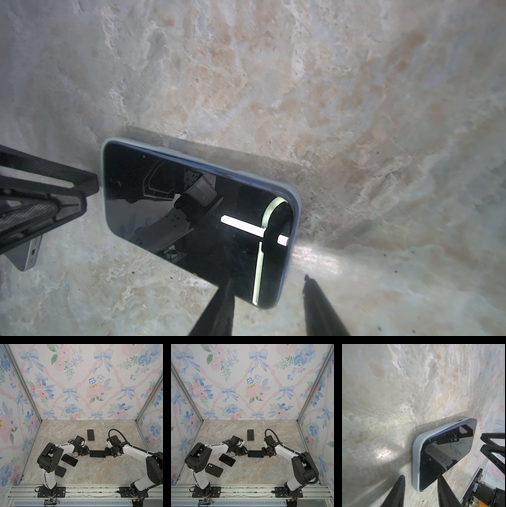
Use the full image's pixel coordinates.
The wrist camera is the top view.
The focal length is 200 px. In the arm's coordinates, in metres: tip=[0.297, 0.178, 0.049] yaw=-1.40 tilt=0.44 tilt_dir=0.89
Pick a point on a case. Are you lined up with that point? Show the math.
Case: pixel (296, 202)
Spot straight below the gripper: (279, 261)
Error right in the image ~ 0.009 m
Error up in the image ~ 0.034 m
Image right, in the arm's axes = (cos(yaw), sin(yaw)) = (cos(-1.40), sin(-1.40)) = (0.170, -0.985)
Image up, in the arm's axes = (-sin(yaw), cos(yaw)) = (0.985, 0.170)
Move = error right * image right + error up * image up = 0.009 * (0.170, -0.985) + 0.034 * (0.985, 0.170) = (0.035, -0.003) m
New position = tip + move = (0.297, 0.178) + (0.035, -0.003) = (0.332, 0.175) m
Distance to move = sqrt(0.035**2 + (-0.003)**2) = 0.035 m
Lined up (within 0.02 m)? 0.035 >= 0.02, so no
